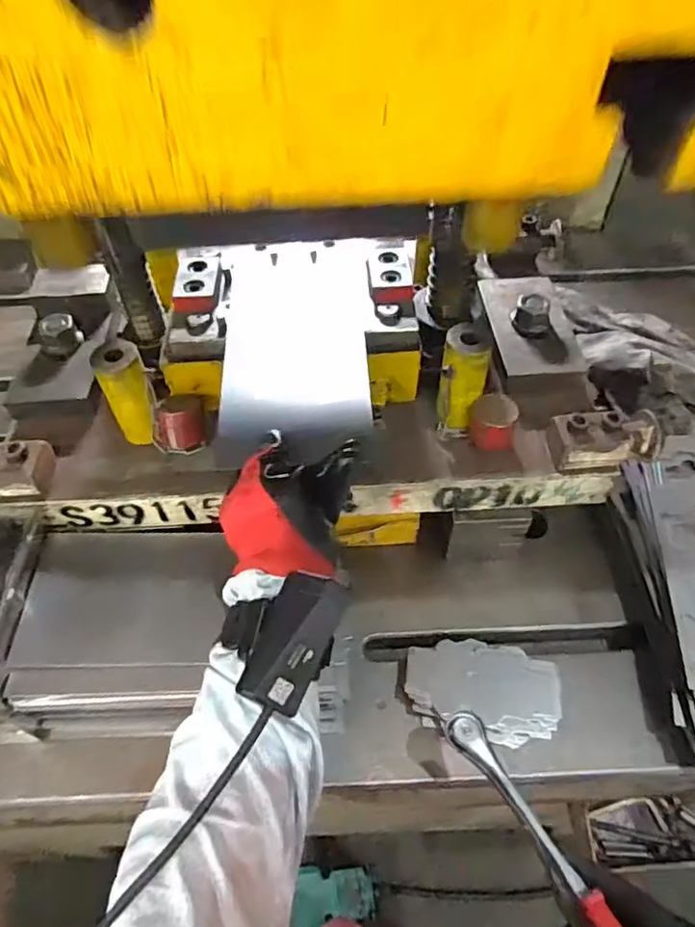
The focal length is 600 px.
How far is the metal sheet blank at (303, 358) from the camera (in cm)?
51.9
